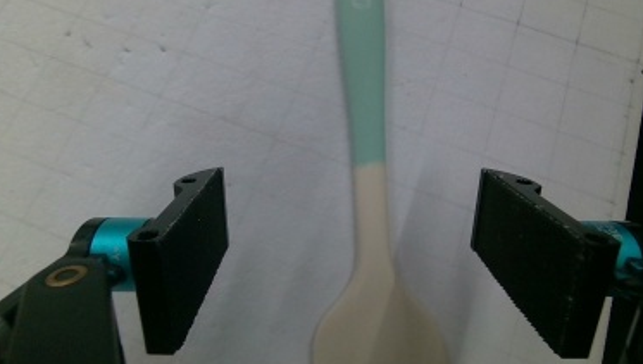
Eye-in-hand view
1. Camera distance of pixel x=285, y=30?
14.4 centimetres
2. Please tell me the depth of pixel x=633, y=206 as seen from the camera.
13.1 centimetres
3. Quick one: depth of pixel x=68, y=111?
13.3 centimetres
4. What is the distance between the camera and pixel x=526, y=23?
14.9 centimetres
